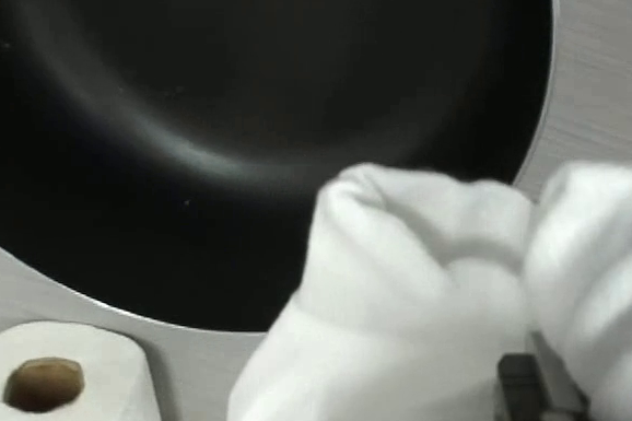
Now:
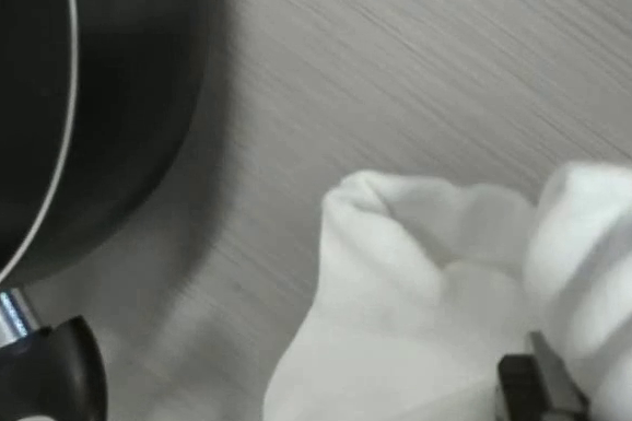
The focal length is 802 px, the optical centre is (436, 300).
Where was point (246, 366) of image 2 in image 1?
hidden
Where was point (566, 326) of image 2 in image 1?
moved
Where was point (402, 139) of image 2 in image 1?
out of view
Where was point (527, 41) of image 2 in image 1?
out of view
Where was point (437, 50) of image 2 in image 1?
out of view
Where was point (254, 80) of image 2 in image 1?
out of view
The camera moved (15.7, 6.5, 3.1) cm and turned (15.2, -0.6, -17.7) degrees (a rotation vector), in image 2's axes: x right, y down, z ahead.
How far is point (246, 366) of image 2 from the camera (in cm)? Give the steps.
Match in image 1: hidden, so can't triangulate
Depth by eye ≈ 37.4 cm
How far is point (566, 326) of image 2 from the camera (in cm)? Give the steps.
Match in image 1: it moved, so can't triangulate
Depth by eye ≈ 15.3 cm
